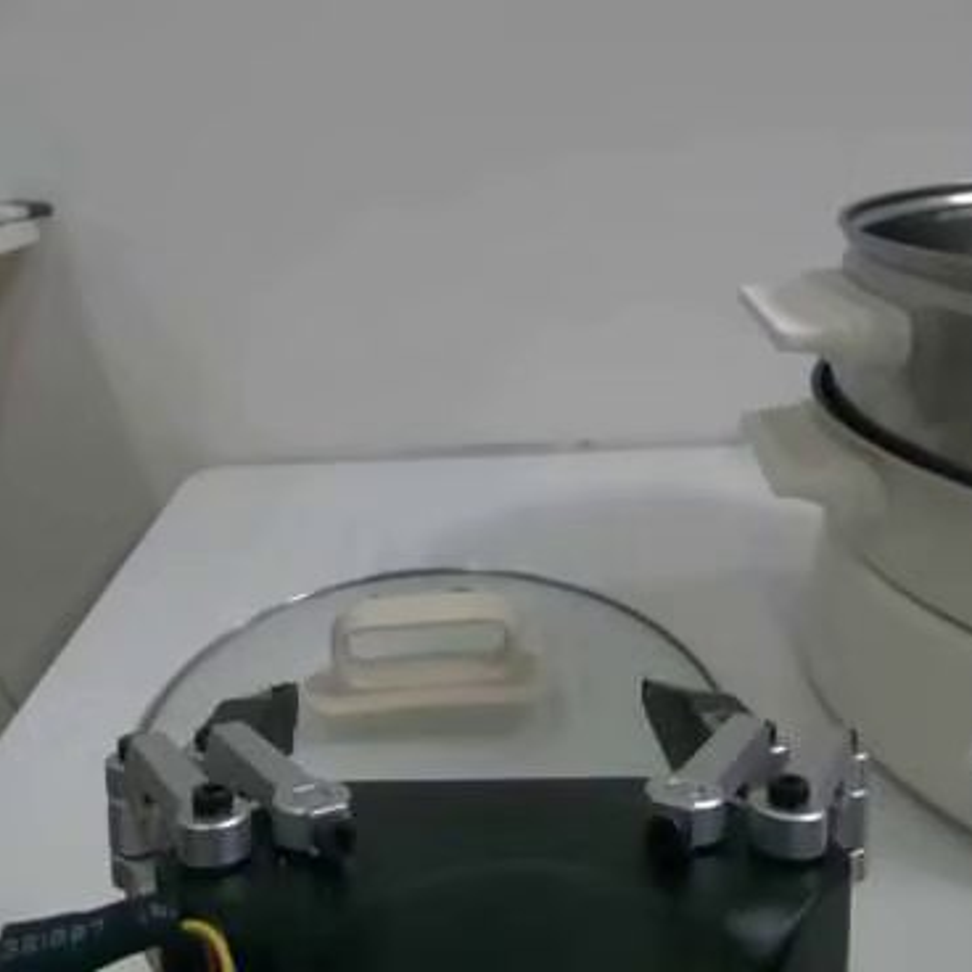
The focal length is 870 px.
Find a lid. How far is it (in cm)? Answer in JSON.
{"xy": [468, 672], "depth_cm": 39.9}
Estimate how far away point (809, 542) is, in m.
0.557
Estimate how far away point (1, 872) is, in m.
0.351
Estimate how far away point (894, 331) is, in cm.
30.2
